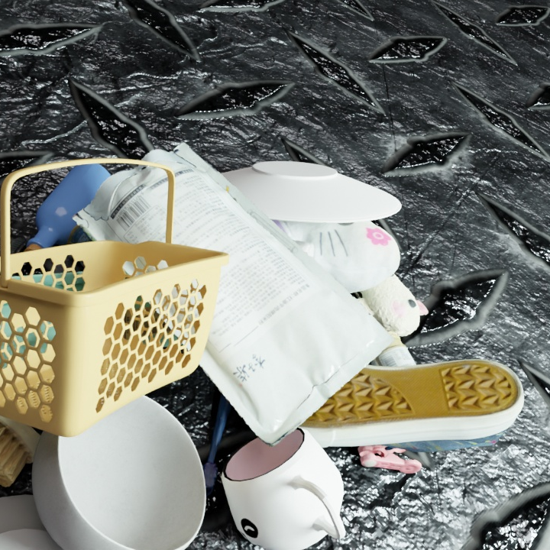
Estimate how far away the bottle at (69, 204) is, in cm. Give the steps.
Opposite edges: (91, 164), (39, 248)
True size ≈ 9.9 cm
Apparent size = √((91 − 39)² + (248 − 164)²) = 99 px
Focal length ≈ 700 px
Depth = focal length × true size ÷ apparent size = 700 × 9.9 ÷ 99 = 70.0 cm
